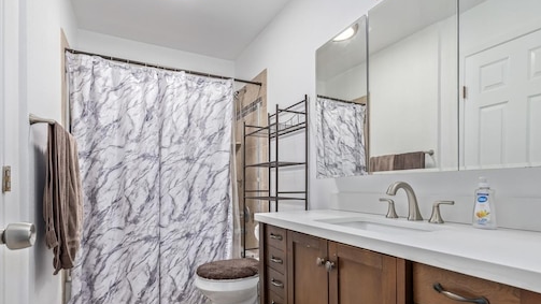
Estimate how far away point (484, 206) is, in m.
1.053
